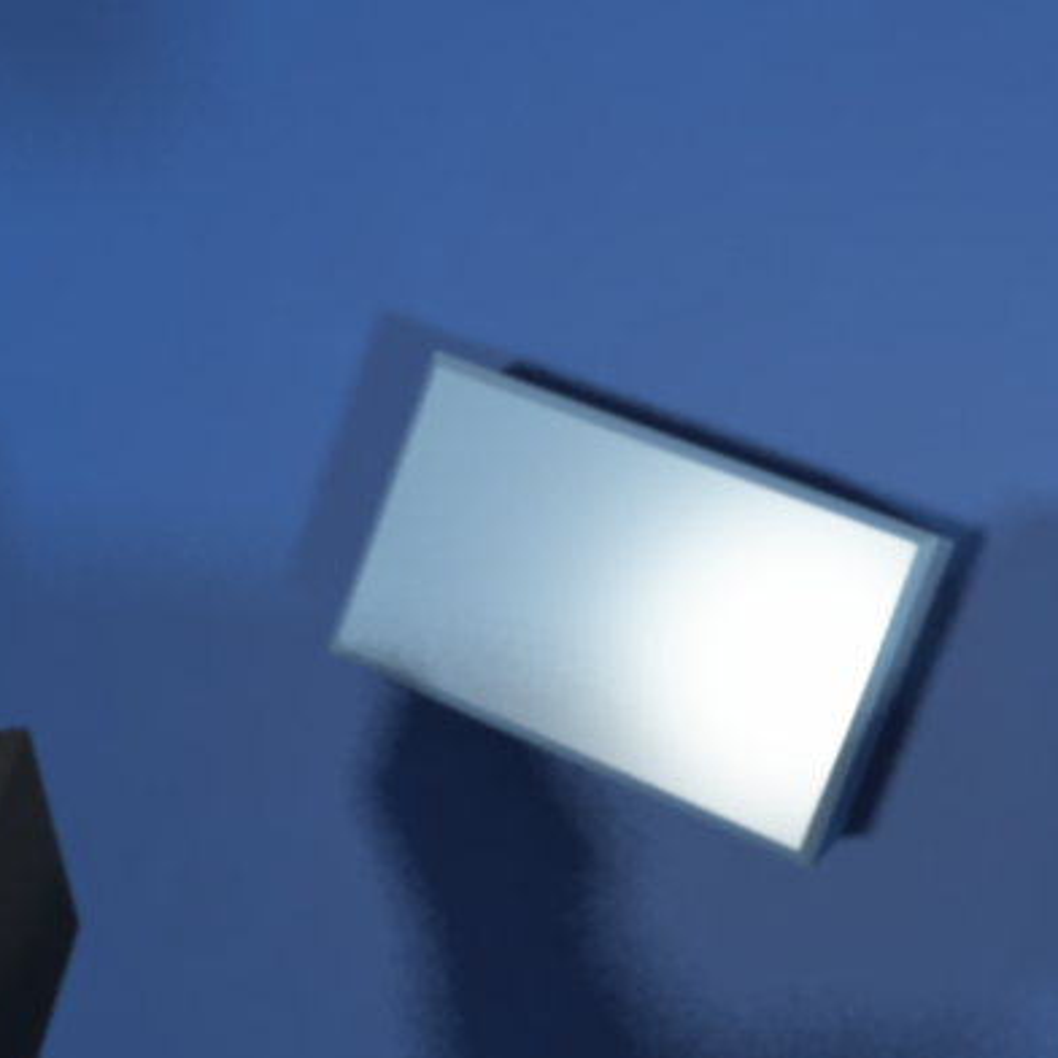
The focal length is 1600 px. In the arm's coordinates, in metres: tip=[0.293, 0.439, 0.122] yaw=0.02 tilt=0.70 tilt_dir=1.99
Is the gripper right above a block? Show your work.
Block: pixel (641, 605)
Going straight down, the gripper lands at: (784, 776)
Error right in the picture ≈ -0.012 m
Error up in the picture ≈ 0.014 m
Picture right, in the arm's axes = (cos(yaw), sin(yaw)) = (cos(0.02), sin(0.02)) = (1.000, 0.020)
Picture up, in the arm's axes = (-sin(yaw), cos(yaw)) = (-0.020, 1.000)
Move = error right × picture right + error up × picture up = -0.012 × (1.000, 0.020) + 0.014 × (-0.020, 1.000) = (-0.012, 0.014) m
Goal = tip + move = (0.293, 0.439) + (-0.012, 0.014) = (0.281, 0.453) m
Distance to move = √((-0.012)² + 0.014²) = 0.018 m
Lined up (within 0.02 m)? 0.018 < 0.02, so yes
